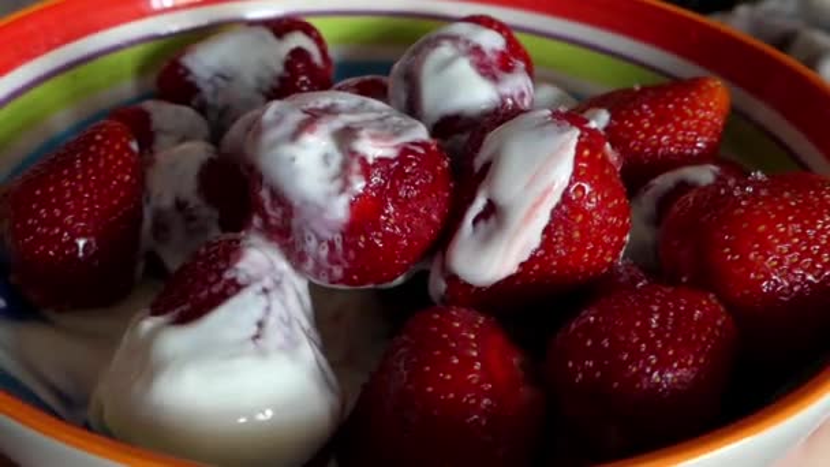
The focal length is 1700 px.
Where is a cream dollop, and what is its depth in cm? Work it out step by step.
Location: (512, 197)
Endpoints: (468, 283), (553, 118)
Apparent size = sqrt((553 - 468)**2 + (283 - 118)**2) = 186 px
Actual size ~ 3.0 cm
Distance from the camera = focal length * actual size / apparent size = 1700 * 3.0 / 186 = 27.4 cm
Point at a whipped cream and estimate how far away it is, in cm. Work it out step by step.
Location: (324, 157)
Endpoints: (292, 235), (370, 98)
Apparent size = sqrt((370 - 292)**2 + (235 - 98)**2) = 158 px
Actual size ~ 2.6 cm
Distance from the camera = focal length * actual size / apparent size = 1700 * 2.6 / 158 = 28.0 cm
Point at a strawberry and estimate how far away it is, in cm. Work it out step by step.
Location: (533, 216)
Endpoints: (463, 305), (598, 131)
Apparent size = sqrt((598 - 463)**2 + (305 - 131)**2) = 220 px
Actual size ~ 3.6 cm
Distance from the camera = focal length * actual size / apparent size = 1700 * 3.6 / 220 = 27.8 cm
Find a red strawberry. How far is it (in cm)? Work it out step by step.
Location: (347, 187)
Endpoints: (260, 119), (429, 250)
Apparent size = sqrt((429 - 260)**2 + (250 - 119)**2) = 214 px
Actual size ~ 3.5 cm
Distance from the camera = focal length * actual size / apparent size = 1700 * 3.5 / 214 = 27.8 cm
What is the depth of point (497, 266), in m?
0.28
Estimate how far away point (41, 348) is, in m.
0.30
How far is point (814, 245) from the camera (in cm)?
28.1
